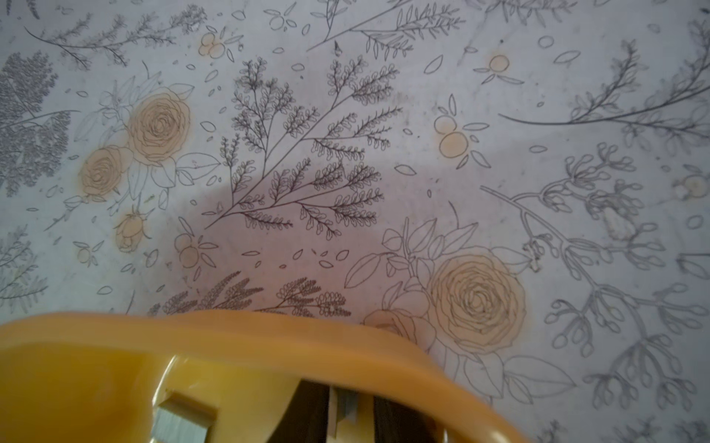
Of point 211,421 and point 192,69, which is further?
point 192,69

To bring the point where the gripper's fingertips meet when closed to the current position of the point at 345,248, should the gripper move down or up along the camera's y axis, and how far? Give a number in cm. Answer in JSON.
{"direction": "up", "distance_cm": 3.6}

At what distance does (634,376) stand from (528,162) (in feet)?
0.281

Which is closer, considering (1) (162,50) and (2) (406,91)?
(2) (406,91)

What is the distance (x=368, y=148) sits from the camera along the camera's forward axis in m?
0.120

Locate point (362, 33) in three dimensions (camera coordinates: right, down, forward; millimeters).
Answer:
(6, -88, 129)

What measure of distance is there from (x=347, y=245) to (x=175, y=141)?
0.109 metres

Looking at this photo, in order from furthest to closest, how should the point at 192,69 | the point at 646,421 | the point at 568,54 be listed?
the point at 192,69
the point at 568,54
the point at 646,421

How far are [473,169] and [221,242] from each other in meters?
0.125

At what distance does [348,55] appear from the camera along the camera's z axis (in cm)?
12.8

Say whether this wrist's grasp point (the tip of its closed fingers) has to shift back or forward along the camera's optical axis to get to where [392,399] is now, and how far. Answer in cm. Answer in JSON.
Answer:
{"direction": "back", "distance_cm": 2.8}

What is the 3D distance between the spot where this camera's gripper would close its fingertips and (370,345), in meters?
0.010

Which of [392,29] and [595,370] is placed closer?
[595,370]

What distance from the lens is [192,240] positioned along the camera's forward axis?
127 mm

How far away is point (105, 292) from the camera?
5.14 inches

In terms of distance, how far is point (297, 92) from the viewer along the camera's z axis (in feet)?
0.426

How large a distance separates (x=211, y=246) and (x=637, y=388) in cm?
18.7

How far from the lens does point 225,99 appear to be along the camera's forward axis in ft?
0.444

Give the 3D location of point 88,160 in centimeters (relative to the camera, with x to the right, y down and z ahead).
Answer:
(-15.1, -2.9, 14.3)

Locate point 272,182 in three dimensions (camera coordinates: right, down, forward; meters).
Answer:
(-0.039, -0.015, 0.125)

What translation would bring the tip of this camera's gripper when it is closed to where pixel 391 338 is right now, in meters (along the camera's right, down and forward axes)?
(0.018, -0.002, 0.010)

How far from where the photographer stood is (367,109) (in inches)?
4.84

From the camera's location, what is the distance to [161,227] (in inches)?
5.15

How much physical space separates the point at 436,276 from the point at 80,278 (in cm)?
18.5

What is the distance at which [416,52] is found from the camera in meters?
0.123

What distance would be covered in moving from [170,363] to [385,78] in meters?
0.166

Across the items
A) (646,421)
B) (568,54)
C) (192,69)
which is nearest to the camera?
(646,421)
